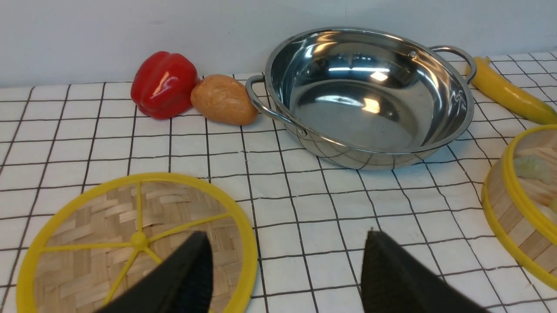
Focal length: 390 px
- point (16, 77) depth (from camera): 551 millimeters
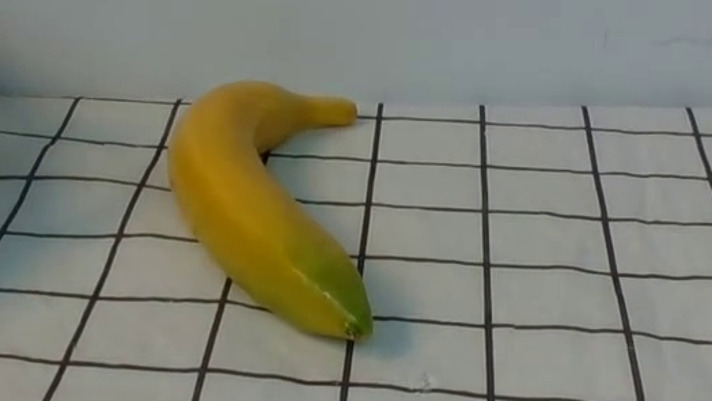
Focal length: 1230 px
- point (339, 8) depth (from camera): 576 millimeters
